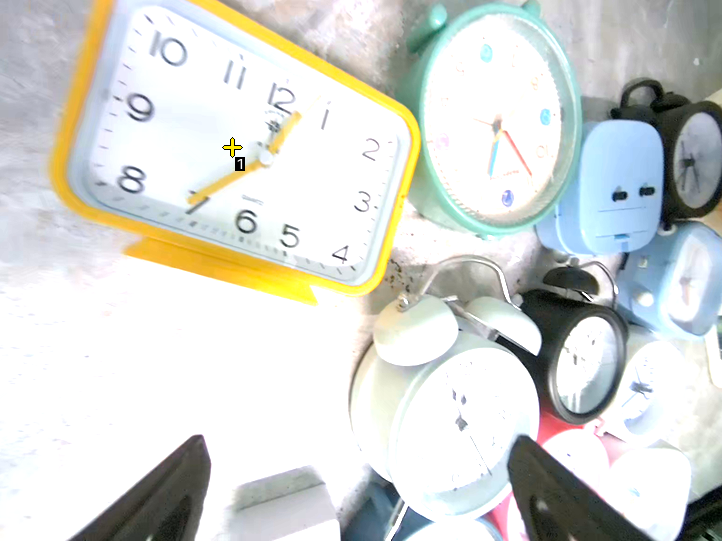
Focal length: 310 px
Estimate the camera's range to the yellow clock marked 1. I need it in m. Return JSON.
{"estimate_m": 0.15}
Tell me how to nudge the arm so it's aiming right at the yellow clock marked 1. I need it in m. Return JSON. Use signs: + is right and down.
{"right_m": -0.06, "down_m": -0.07}
